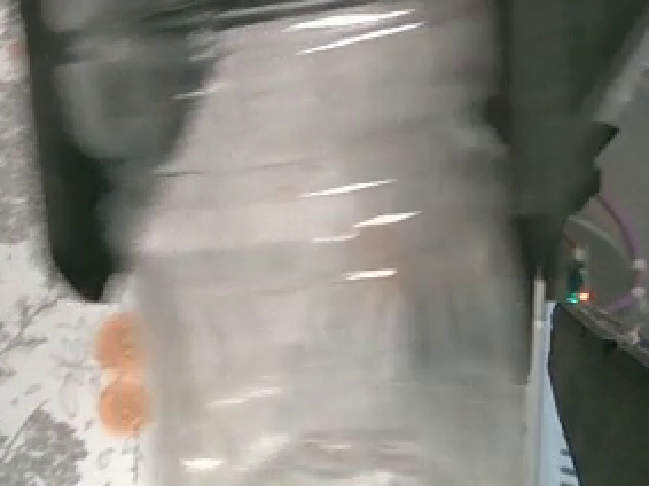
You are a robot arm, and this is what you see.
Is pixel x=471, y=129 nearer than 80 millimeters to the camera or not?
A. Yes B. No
B
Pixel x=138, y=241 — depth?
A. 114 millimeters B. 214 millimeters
A
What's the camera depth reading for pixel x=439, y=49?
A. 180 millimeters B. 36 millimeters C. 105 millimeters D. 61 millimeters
C
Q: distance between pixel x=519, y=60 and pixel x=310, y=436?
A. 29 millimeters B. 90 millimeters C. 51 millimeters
C
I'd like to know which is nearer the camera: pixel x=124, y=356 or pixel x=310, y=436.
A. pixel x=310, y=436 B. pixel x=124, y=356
A
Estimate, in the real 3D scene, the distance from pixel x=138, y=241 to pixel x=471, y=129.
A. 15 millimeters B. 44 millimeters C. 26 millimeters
B
